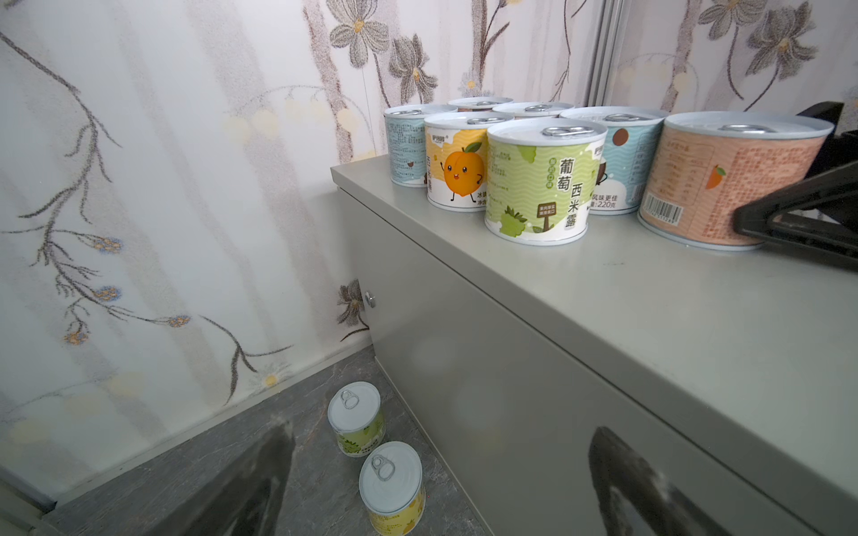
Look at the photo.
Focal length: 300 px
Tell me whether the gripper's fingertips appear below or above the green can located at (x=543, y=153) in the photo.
Below
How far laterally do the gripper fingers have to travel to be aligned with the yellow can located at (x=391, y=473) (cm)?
5.4 centimetres to the left
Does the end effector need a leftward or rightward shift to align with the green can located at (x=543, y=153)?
Right
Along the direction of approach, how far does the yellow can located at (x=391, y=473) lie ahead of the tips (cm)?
15.7 centimetres
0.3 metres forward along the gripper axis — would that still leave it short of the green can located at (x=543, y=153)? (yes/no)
No
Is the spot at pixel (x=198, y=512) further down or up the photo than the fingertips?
Down
